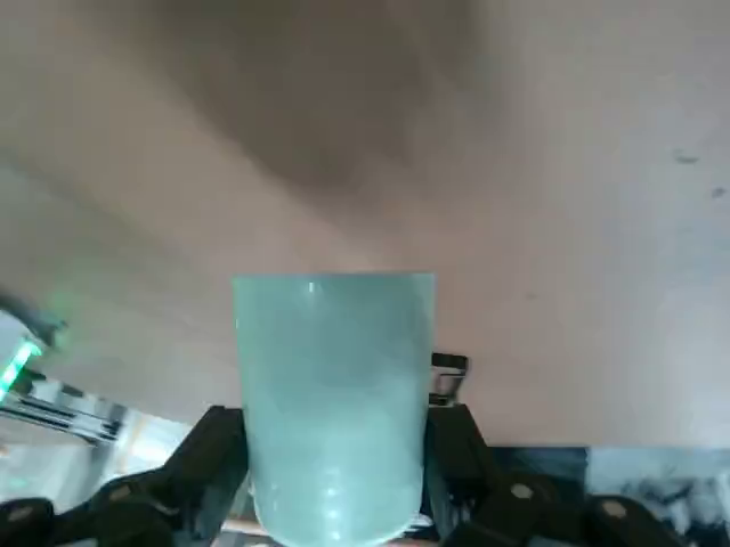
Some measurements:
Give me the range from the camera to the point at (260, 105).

217 mm.

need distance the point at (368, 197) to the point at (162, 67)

124 mm.

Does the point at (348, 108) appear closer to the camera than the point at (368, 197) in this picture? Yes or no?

Yes.

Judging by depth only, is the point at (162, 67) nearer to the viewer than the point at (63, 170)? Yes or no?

Yes.

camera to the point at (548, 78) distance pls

187 mm.

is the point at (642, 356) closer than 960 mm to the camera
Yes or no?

Yes.

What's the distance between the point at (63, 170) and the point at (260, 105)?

153 mm.

